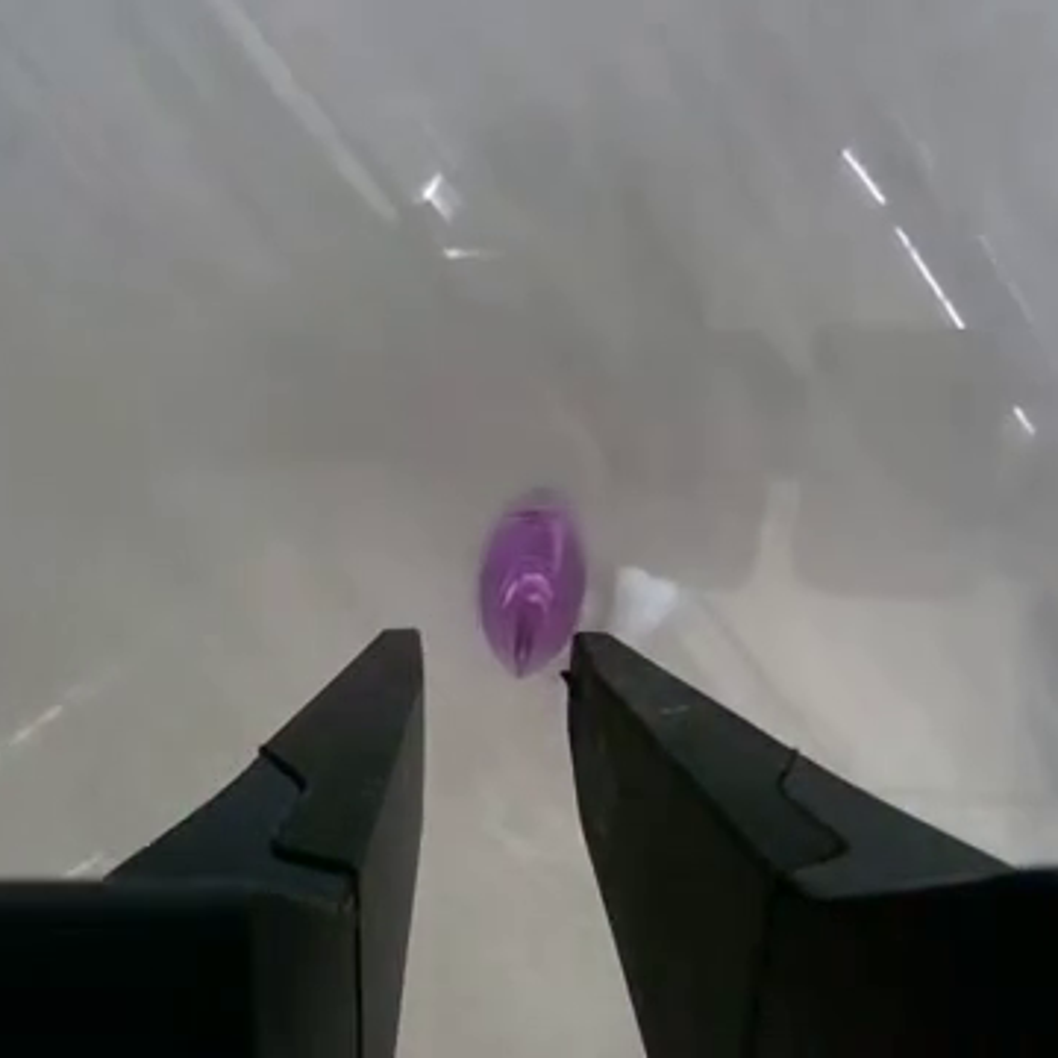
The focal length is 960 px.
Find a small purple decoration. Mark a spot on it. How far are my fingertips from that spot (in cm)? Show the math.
Where the fingertips would meet: at (521, 688), depth ≈ 10.9 cm
Small purple decoration: at (524, 583), depth ≈ 13.5 cm
Ahead = object depth − fingertip depth = 13.5 − 10.9 = 2.6 cm
Right of the fingertips ≈ 0.3 cm
Down from the fingertips ≈ -1.0 cm
Total distance = √(ahead² + right² + down²) = √(2.6² + 0.3² + (-1.0)²) = 2.8 cm
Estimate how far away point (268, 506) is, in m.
0.142
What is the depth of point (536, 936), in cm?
15.7
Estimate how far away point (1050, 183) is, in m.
0.115
